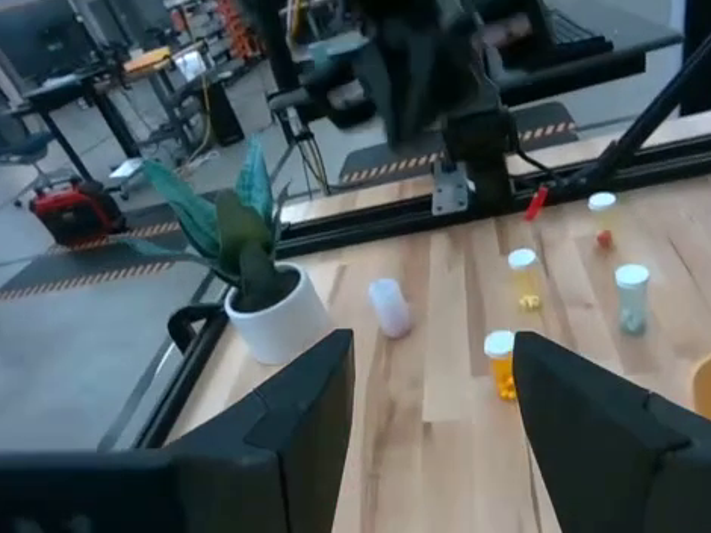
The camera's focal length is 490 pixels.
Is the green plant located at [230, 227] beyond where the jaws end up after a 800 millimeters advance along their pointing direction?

No

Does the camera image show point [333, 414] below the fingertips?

Yes.

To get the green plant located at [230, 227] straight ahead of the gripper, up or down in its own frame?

The gripper should go down.

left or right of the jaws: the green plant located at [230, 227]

Left for the green plant located at [230, 227].

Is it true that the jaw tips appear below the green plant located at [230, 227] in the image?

Yes.

